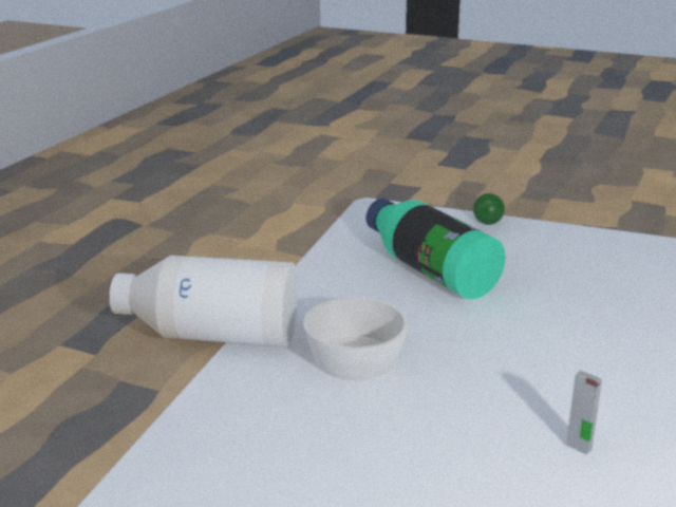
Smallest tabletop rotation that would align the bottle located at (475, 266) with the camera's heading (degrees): 34
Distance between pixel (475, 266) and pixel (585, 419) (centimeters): 20.1
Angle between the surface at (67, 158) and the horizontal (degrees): 0
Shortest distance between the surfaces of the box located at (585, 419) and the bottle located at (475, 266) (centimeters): 18.1
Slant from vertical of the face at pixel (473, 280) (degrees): 0
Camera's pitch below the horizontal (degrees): 25
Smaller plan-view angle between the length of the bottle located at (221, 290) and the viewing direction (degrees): 82
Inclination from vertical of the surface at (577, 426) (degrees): 0
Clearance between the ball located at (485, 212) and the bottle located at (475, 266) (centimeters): 6.9
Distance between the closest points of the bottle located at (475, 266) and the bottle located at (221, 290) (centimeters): 11.2
